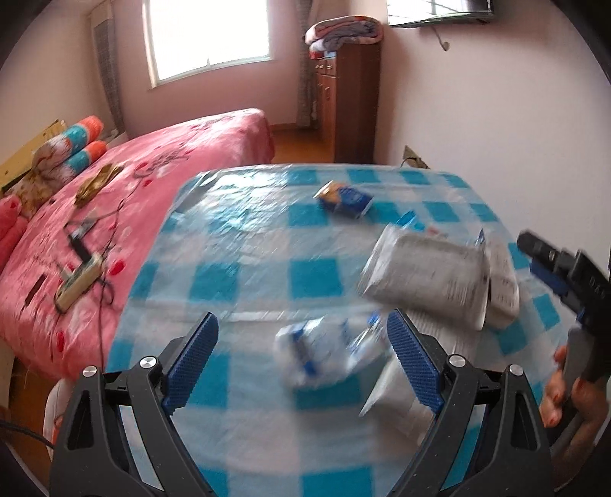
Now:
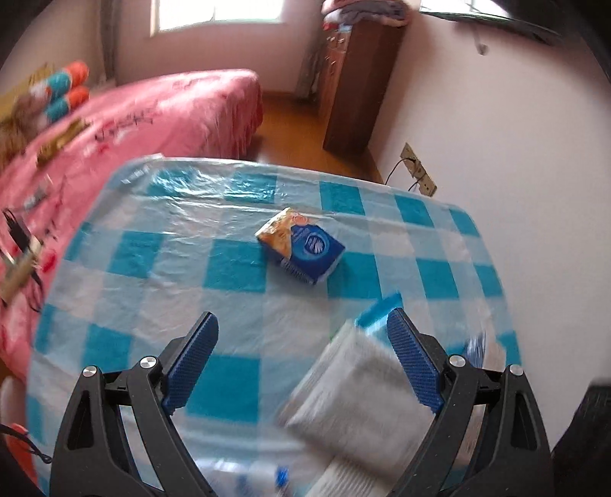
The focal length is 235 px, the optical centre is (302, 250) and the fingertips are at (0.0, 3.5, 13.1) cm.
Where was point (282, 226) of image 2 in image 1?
[330, 189]
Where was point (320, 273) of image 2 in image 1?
[361, 209]
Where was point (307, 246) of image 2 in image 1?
[349, 197]
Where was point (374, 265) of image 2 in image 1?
[394, 206]
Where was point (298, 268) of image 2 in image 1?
[347, 208]
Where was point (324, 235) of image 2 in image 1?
[357, 191]
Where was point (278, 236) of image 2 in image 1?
[330, 194]
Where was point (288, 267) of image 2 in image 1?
[340, 209]
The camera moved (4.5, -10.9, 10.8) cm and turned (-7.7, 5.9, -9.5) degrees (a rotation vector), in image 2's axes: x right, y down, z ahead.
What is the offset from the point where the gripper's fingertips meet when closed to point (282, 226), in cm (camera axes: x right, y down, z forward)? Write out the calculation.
Same point in image 1: (330, 189)
Lens distortion: small
Corrected for the turn = (330, 189) rotated by (7.7, -5.9, 9.5) degrees = (319, 158)
Disparity in y = 158 - 226 = -68 px
Pixels from centre = 158 - 250 = -92 px
Depth = (focal length * move down - pixels from centre * move ahead) / disparity = (235 * (-10.9) - (-92) * 10.8) / (-68) = (-2561.5 - (-993.6)) / (-68) = -1567.9 / (-68) = 23.1 cm
Right of the camera = (x - centre x) * depth / focal length = (282 - 302) * 23.1 / 235 = -2.0 cm
Down from the camera = (y - centre y) * depth / focal length = (226 - 250) * 23.1 / 235 = -2.4 cm
From the fingertips = (right, down, depth) - fingertips = (-2.0, -2.4, 23.1) - (0.0, 3.5, 13.1) = (-2.0, -5.9, 10.0) cm
Between the fingers? no
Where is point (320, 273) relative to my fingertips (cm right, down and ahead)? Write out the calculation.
Same point in image 1: (361, 209)
Lens distortion: small
Corrected for the turn = (361, 209) rotated by (7.7, -5.9, 9.5) degrees = (346, 185)
Disparity in y = 185 - 273 = -88 px
Pixels from centre = 185 - 250 = -65 px
Depth = (focal length * move down - pixels from centre * move ahead) / disparity = (235 * (-10.9) - (-65) * 10.8) / (-88) = (-2561.5 - (-702)) / (-88) = -1859.5 / (-88) = 21.1 cm
Right of the camera = (x - centre x) * depth / focal length = (320 - 302) * 21.1 / 235 = 1.6 cm
Down from the camera = (y - centre y) * depth / focal length = (273 - 250) * 21.1 / 235 = 2.1 cm
From the fingertips = (right, down, depth) - fingertips = (1.6, 2.1, 21.1) - (0.0, 3.5, 13.1) = (1.6, -1.4, 8.0) cm
Between the fingers? no
